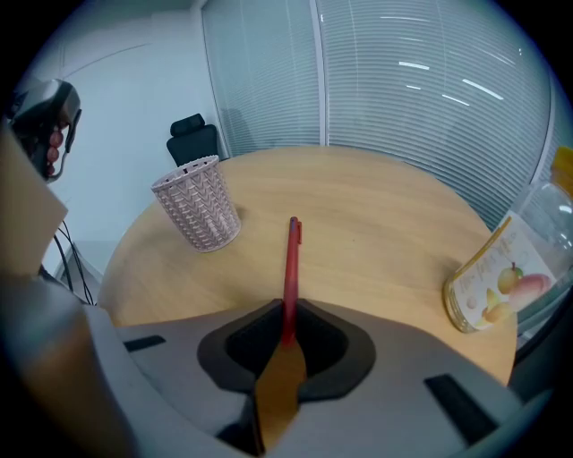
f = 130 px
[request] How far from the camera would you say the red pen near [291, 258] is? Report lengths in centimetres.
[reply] ~13.8 centimetres
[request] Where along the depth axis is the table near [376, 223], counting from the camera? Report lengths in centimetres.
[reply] ~17.6 centimetres
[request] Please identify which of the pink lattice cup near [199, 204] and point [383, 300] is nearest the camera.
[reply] Point [383, 300]
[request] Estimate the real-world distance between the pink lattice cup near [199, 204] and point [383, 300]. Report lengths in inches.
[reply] ~8.1 inches
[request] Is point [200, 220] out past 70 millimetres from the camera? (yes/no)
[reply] Yes
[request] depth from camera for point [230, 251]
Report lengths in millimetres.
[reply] ~165 millimetres
